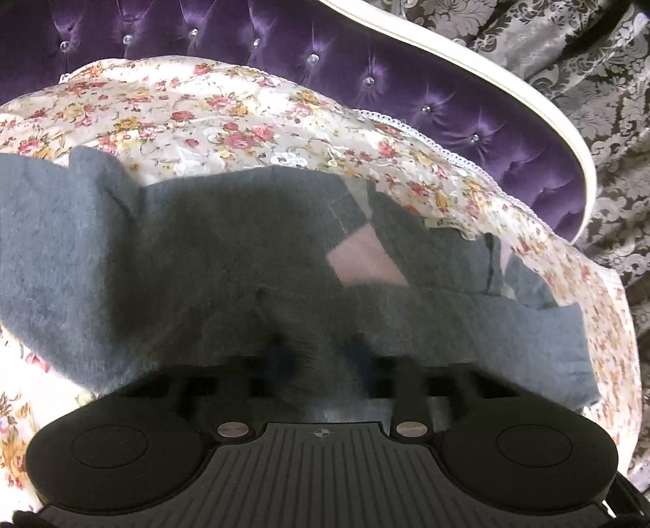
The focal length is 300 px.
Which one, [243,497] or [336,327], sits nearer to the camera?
[243,497]

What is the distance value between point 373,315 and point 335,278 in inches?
1.38

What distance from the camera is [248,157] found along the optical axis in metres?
0.247

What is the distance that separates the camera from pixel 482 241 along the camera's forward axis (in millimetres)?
310

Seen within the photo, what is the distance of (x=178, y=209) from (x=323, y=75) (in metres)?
0.354

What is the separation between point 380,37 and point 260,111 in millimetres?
243

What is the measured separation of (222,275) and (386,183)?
21.1cm

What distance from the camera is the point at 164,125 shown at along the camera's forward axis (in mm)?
233

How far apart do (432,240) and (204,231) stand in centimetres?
19.9

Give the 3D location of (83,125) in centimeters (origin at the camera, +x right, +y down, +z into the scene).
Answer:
(-22.6, -13.9, 19.6)

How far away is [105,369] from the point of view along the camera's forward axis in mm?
111

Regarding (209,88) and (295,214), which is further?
(209,88)

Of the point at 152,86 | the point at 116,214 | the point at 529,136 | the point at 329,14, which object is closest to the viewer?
the point at 116,214

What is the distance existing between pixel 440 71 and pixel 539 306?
36.7 centimetres

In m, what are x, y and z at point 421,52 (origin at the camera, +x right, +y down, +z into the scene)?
(0.155, -0.338, 0.359)

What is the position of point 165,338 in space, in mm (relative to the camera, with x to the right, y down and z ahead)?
(-74, 32, 129)

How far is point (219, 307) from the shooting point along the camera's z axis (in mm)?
152

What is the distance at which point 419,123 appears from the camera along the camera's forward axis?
42.3cm

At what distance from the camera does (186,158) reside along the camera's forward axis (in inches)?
8.56

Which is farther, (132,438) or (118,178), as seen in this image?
(118,178)

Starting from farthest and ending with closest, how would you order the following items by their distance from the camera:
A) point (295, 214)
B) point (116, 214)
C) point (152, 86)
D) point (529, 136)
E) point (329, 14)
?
point (529, 136)
point (329, 14)
point (152, 86)
point (295, 214)
point (116, 214)

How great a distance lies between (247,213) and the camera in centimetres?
19.7

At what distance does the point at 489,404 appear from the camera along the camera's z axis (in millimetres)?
64
